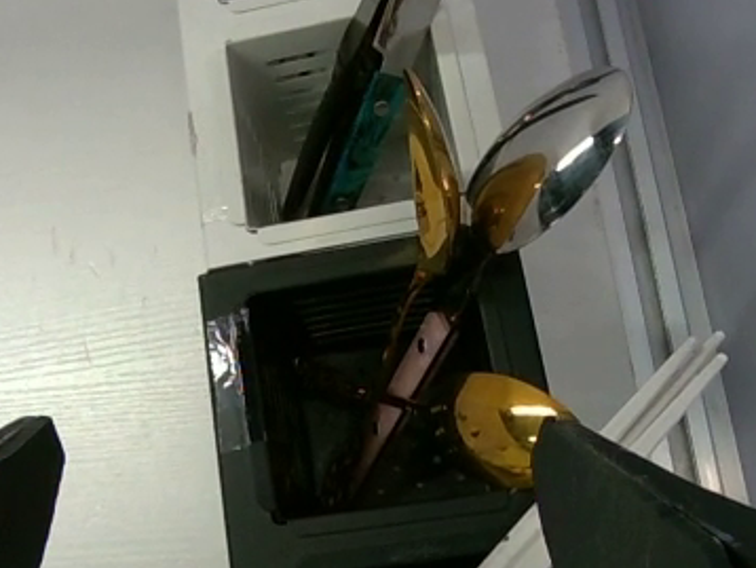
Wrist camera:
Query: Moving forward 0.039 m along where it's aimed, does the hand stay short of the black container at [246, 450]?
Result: yes
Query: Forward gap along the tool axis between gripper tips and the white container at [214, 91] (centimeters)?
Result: approx. 18 cm
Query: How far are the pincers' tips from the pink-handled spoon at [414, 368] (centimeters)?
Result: approx. 15 cm
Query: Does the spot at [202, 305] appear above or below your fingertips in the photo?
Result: above
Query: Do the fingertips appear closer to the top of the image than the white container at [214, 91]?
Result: no
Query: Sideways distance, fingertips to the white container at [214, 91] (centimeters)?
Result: left: 3 cm
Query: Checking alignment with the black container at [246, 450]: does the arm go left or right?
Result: left
